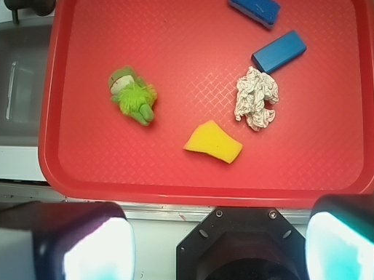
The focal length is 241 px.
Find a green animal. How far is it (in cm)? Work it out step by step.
Position in the image: (133, 93)
Endpoints: (110, 77), (153, 113)
Size in pixels = sqrt((153 - 110)^2 + (113 - 77)^2) = 56 px
Real size ≈ 6.5 cm
Depth = focal length * real size / size in pixels = 241 * 6.5 / 56 = 28.0 cm
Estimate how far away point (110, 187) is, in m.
0.286
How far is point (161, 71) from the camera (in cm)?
30.3
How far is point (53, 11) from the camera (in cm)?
31.7
